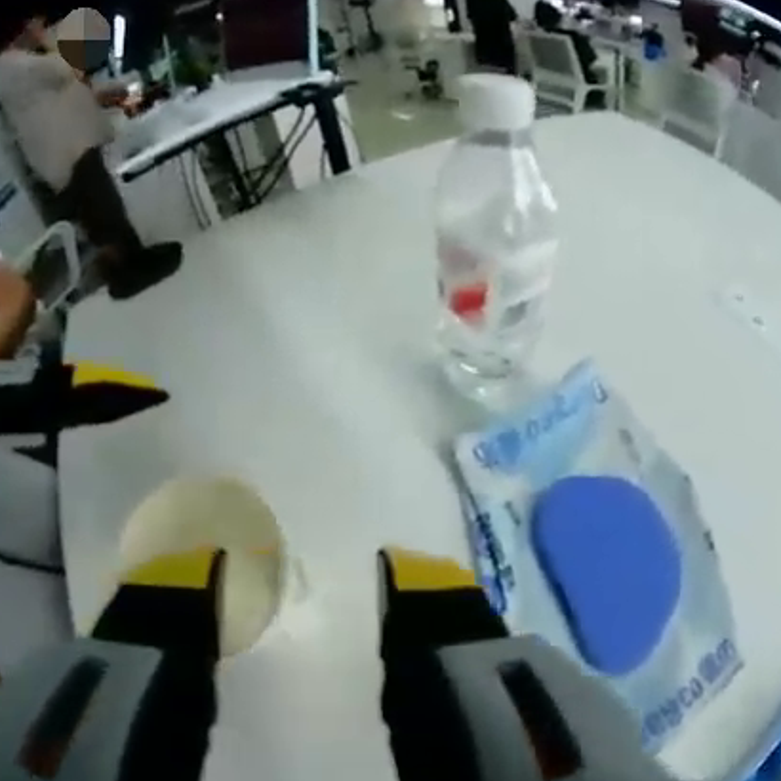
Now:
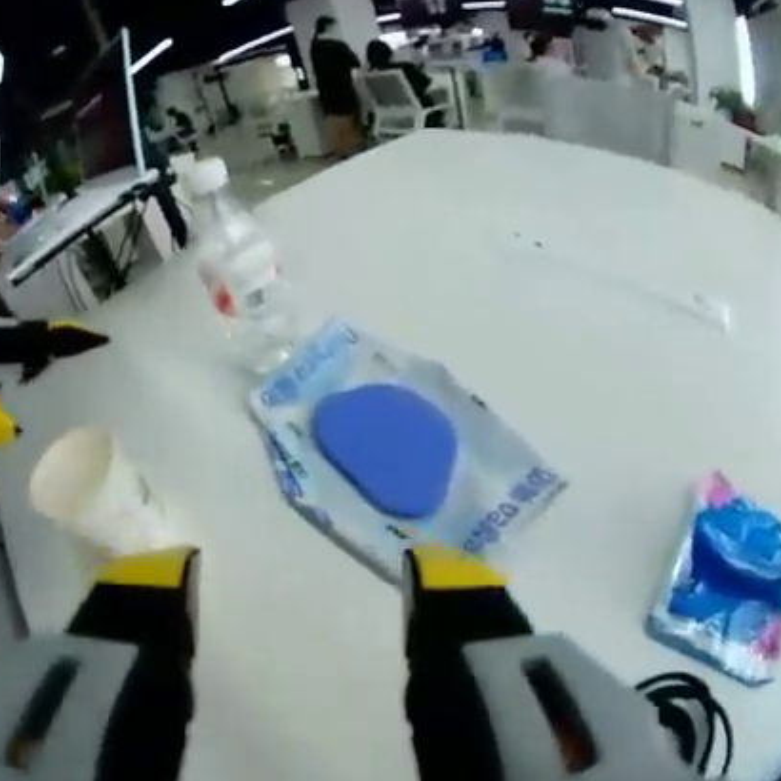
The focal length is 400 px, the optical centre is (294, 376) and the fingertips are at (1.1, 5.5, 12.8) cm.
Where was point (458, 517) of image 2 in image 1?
[654, 686]
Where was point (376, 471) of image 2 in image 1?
[593, 605]
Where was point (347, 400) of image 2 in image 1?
[581, 491]
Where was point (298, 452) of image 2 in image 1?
[512, 552]
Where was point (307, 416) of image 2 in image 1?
[530, 499]
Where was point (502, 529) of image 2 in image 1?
[685, 711]
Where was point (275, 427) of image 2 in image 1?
[489, 506]
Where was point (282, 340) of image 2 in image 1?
[513, 368]
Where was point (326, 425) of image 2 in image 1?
[550, 520]
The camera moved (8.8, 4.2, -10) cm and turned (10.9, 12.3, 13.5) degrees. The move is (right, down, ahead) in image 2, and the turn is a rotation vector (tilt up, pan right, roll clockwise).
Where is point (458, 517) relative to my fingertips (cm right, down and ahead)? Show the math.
Same point in image 1: (654, 686)
Lens distortion: too large to triangulate
Depth: about 19.5 cm
Right of the camera: about 8.9 cm
Down from the camera: about 7.6 cm
From the fingertips = (right, down, depth) - fingertips = (8.9, 7.6, 19.5) - (1.1, 5.5, 12.8) = (7.8, 2.1, 6.7) cm
Is that point where the fingertips would close? no
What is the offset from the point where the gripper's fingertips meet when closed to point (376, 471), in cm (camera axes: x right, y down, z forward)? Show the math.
Same point in image 1: (593, 605)
Lens distortion: too large to triangulate
Depth: about 23.0 cm
Right of the camera: about 4.9 cm
Down from the camera: about 5.6 cm
From the fingertips = (right, down, depth) - fingertips = (4.9, 5.6, 23.0) - (1.1, 5.5, 12.8) = (3.8, 0.1, 10.2) cm
Is that point where the fingertips would close? no
